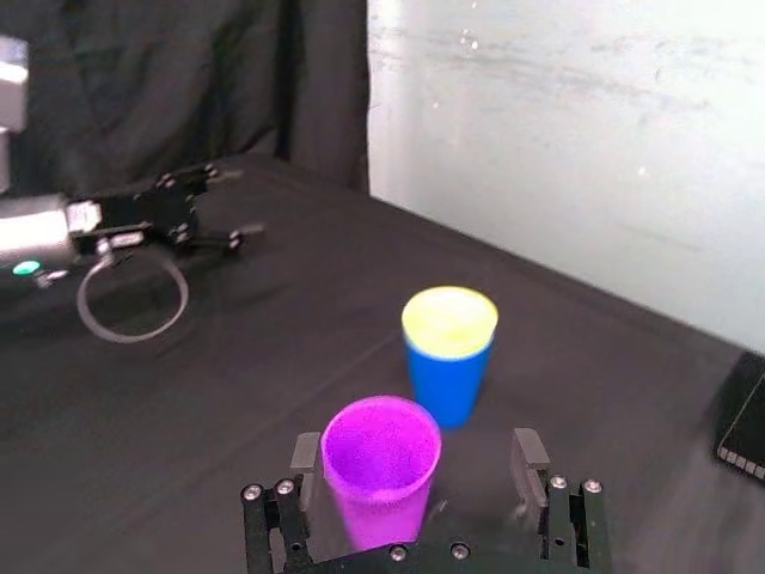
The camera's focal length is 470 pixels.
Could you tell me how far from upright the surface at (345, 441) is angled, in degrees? 6
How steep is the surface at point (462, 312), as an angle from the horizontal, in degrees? 3
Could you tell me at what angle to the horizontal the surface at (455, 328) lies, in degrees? 2
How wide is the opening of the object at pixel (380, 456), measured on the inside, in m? 0.060
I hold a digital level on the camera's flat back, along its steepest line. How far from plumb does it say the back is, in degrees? 35
